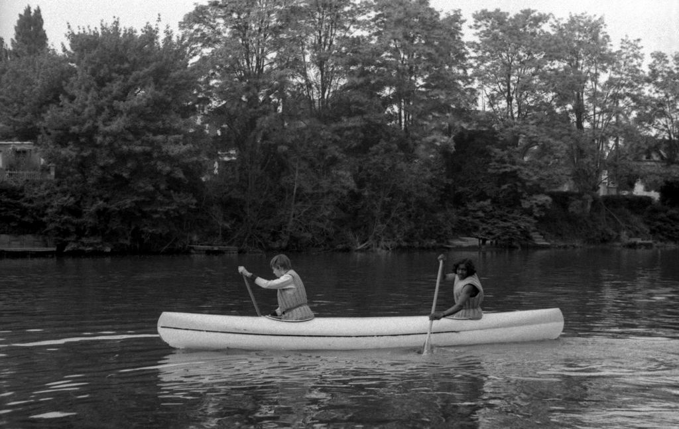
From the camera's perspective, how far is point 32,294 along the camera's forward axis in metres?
21.2

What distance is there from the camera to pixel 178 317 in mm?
12922

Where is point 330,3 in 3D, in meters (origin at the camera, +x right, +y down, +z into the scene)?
(-0.54, -12.80, 48.50)

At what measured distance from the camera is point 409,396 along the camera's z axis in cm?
989

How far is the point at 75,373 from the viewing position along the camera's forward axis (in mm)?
11172

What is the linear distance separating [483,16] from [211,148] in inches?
806

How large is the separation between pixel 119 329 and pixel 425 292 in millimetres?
10196

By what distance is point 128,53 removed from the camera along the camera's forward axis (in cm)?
3912

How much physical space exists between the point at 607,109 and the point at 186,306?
137 ft

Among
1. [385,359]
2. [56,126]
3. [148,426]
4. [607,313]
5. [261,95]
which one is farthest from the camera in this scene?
[261,95]

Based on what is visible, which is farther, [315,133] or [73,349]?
[315,133]

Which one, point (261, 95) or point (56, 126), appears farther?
point (261, 95)

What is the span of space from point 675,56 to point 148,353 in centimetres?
5305

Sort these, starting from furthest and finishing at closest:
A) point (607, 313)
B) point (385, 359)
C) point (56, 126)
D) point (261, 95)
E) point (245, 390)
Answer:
1. point (261, 95)
2. point (56, 126)
3. point (607, 313)
4. point (385, 359)
5. point (245, 390)

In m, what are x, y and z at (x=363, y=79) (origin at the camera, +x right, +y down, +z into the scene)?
(1.41, -8.04, 47.69)

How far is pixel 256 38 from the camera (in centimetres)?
4538

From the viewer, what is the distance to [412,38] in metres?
49.9

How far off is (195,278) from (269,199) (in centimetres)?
1855

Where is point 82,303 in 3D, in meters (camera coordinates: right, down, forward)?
(-6.22, 2.15, 19.34)

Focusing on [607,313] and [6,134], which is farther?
[6,134]

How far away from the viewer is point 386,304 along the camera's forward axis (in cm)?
1994

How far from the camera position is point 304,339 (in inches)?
503

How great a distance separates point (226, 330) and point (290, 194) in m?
33.0
